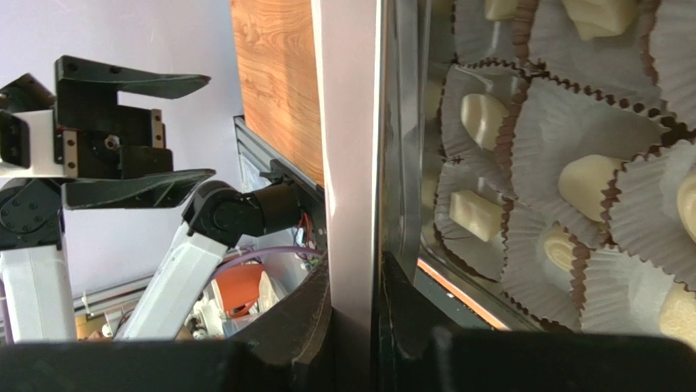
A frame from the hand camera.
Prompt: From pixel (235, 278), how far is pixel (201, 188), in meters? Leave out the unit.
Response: 0.334

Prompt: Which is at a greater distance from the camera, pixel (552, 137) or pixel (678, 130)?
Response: pixel (552, 137)

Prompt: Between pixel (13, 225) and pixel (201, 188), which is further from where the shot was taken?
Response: pixel (201, 188)

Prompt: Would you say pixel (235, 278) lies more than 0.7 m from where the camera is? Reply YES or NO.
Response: YES

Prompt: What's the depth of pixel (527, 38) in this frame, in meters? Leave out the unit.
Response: 0.213

